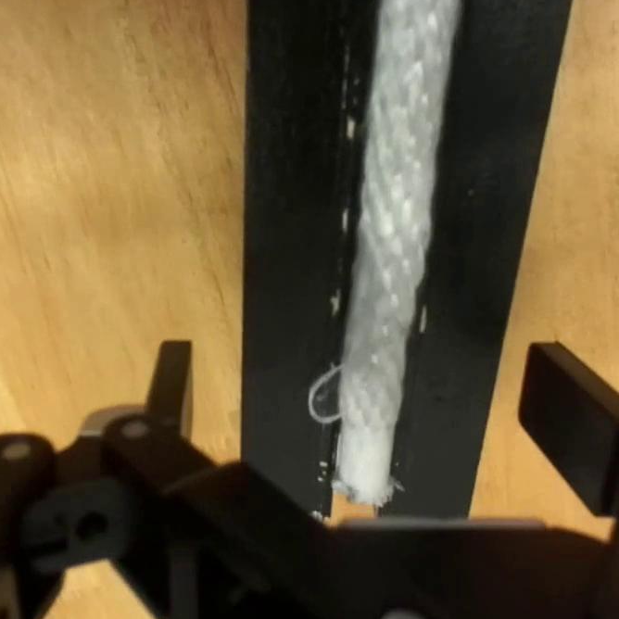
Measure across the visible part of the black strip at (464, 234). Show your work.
Real size ≈ 2.1 cm
Edges: (433, 230), (521, 243)
Apparent size = sqrt((521 - 433)^2 + (243 - 230)^2) = 89 px
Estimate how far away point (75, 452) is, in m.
0.119
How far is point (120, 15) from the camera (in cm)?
19.6
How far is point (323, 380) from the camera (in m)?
0.175
